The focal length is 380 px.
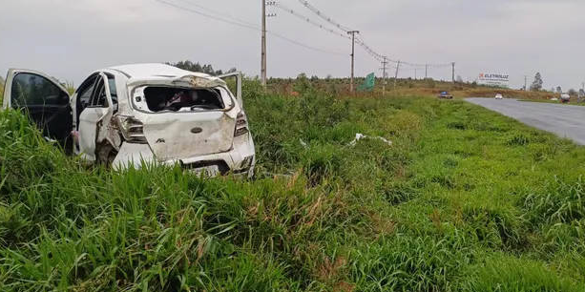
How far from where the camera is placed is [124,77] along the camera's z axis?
11.4 ft

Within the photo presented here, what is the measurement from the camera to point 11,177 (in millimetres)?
2650

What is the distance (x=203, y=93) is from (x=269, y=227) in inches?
82.2

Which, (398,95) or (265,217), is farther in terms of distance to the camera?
(398,95)

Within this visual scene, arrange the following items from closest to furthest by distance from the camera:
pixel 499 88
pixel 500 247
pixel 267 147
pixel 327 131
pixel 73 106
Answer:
pixel 500 247
pixel 73 106
pixel 267 147
pixel 327 131
pixel 499 88

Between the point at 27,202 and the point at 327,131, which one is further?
the point at 327,131

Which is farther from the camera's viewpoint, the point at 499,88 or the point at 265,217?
the point at 499,88

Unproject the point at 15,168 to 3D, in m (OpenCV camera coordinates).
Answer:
(-1.89, 0.14, 2.72)

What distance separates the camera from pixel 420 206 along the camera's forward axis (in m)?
4.03

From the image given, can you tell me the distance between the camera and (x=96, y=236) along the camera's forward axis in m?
2.09

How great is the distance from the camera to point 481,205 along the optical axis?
3750 mm

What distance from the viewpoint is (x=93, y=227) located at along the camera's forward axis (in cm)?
217

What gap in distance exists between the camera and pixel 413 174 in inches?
215

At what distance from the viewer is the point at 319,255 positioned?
279 cm

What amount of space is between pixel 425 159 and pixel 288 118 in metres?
2.52

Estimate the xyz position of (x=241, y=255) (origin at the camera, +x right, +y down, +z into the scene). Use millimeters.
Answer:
(-294, 649, 2344)

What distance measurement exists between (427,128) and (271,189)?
8833mm

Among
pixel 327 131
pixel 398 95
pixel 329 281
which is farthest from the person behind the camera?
pixel 398 95

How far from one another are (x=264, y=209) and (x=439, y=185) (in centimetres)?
284

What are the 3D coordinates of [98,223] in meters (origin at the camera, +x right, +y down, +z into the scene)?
(-1.13, 0.45, 2.33)

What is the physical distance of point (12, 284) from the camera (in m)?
1.78

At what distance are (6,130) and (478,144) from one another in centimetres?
787

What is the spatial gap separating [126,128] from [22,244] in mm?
1223
